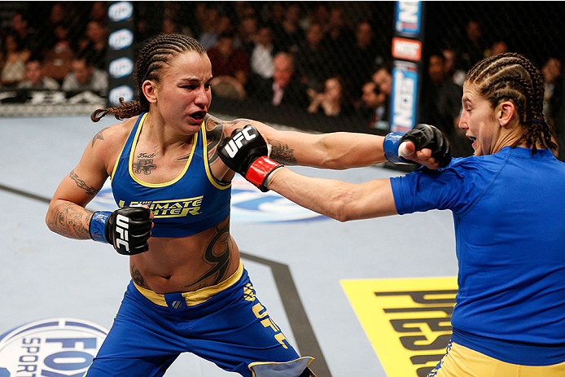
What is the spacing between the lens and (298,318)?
336 cm

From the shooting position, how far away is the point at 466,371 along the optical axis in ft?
5.38

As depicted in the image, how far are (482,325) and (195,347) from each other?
3.02ft

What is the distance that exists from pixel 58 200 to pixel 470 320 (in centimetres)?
133

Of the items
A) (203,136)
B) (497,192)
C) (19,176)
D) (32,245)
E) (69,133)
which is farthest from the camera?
(69,133)

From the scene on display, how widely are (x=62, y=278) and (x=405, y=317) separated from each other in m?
1.91

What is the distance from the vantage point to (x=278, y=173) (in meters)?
1.76

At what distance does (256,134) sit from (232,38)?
6.53 metres

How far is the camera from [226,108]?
25.8 ft

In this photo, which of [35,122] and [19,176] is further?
[35,122]

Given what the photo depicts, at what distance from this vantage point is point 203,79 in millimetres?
2045

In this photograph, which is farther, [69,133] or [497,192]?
[69,133]

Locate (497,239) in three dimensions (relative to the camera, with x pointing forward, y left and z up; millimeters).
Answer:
(1562, -501, -120)

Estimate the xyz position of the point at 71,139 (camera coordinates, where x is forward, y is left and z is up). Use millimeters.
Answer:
(6895, 2178, 504)

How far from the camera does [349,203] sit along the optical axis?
5.49 ft

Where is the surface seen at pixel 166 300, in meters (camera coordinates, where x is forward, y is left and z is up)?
(2.08, 0.36, -0.35)

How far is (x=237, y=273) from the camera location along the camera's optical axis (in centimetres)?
223

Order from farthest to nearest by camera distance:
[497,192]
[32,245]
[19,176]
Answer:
1. [19,176]
2. [32,245]
3. [497,192]

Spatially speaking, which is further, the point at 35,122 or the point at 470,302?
the point at 35,122

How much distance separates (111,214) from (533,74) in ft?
4.08

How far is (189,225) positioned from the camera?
2068 millimetres

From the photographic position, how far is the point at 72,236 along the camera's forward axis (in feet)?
7.01

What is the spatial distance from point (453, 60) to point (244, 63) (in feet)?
9.24
